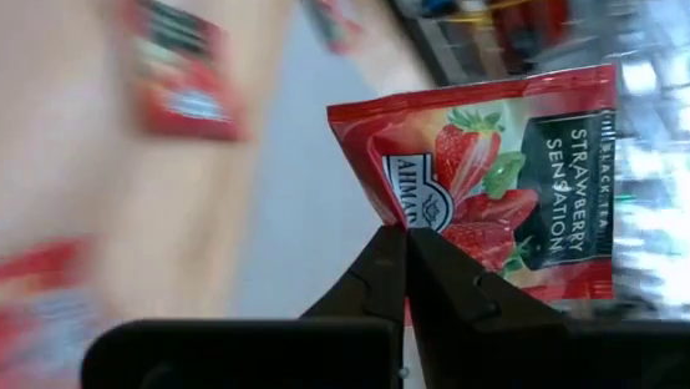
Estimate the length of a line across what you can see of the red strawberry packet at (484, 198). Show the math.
True size ≈ 6.9 cm
Edges: (378, 214), (611, 180)
Apparent size = √((611 - 378)² + (214 - 180)²) = 235 px
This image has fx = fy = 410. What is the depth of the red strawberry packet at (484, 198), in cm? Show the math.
Depth = focal length · true size / apparent size = 410 · 6.9 / 235 = 12.0 cm
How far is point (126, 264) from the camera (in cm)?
16.5
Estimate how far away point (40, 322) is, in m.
0.134
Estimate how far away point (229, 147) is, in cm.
23.3
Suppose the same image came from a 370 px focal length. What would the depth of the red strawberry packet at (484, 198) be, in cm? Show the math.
Depth = focal length · true size / apparent size = 370 · 6.9 / 235 = 10.9 cm
